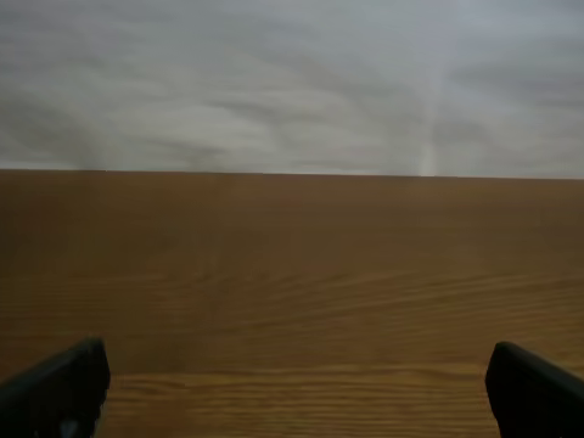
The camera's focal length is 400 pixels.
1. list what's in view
A brown wood-grain surface, a pale grey-white wrinkled-looking surface, and two dark gripper fingertips.
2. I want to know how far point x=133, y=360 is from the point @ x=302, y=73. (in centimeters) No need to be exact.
44
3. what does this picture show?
A dim wrist-camera view of a brown wood-grain surface with a pale, slightly wrinkled-looking area along the top and dark gripper tips at the lower corners.
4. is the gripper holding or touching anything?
No object is visible between the fingers, and I can't tell if the tips are touching the wood surface.
